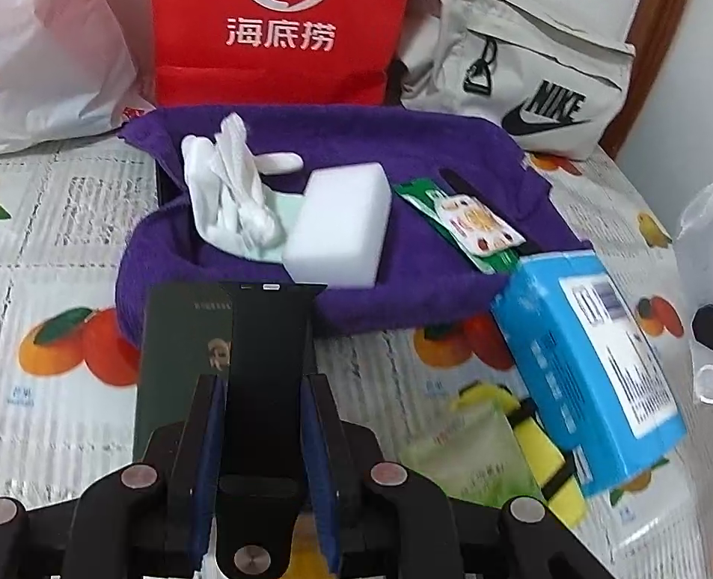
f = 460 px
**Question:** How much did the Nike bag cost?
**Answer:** Can't tell from the photo.

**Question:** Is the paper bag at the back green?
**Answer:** No, it's red.

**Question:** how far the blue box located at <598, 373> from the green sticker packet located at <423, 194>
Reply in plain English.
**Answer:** About 0.211 m.

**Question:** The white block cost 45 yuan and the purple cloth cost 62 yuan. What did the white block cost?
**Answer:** 45 yuan.

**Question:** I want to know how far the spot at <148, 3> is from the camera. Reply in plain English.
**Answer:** The camera is 0.343 m from the spot at <148, 3>.

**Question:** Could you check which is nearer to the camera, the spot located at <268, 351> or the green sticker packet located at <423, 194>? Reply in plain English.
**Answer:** The spot located at <268, 351> is closest.

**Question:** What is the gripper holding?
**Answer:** It appears to be holding a flat, dark object between its jaws.

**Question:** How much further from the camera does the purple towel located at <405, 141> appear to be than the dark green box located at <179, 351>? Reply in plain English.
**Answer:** The purple towel located at <405, 141> is farther by 0.248 m.

